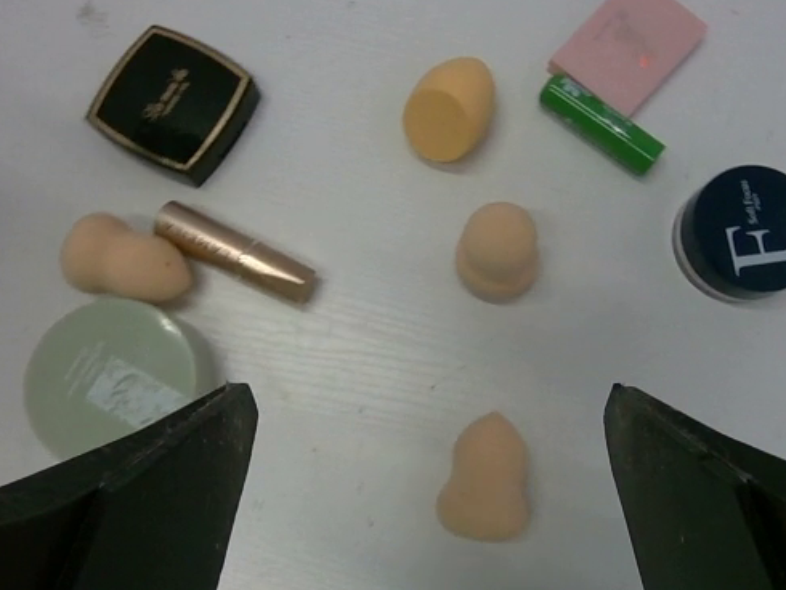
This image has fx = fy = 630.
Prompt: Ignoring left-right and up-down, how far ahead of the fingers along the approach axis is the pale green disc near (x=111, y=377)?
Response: 7.5 centimetres

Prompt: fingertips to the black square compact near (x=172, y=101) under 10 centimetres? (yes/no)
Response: no

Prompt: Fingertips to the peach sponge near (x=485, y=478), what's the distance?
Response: 12.8 centimetres

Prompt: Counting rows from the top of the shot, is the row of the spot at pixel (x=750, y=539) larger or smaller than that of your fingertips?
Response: larger

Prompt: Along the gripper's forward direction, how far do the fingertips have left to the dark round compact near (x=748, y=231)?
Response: 14.0 centimetres

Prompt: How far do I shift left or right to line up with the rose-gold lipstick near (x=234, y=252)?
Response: 9.0 centimetres left

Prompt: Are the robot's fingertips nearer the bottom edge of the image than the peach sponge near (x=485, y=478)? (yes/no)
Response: no

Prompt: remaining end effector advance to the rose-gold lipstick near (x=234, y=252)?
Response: 13.2 centimetres

